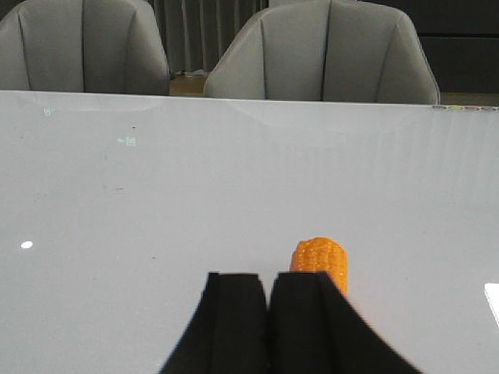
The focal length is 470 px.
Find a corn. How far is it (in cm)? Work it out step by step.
Position in the image: (321, 260)
Opposite edges: (296, 248), (348, 272)
Apparent size = √((348 - 296)² + (272 - 248)²) = 57 px
Actual size ≈ 4.5 cm
Depth = focal length · actual size / apparent size = 470 · 4.5 / 57 = 37.1 cm
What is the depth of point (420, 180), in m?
0.592
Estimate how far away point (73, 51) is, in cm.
121.6
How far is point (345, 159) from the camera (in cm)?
65.5
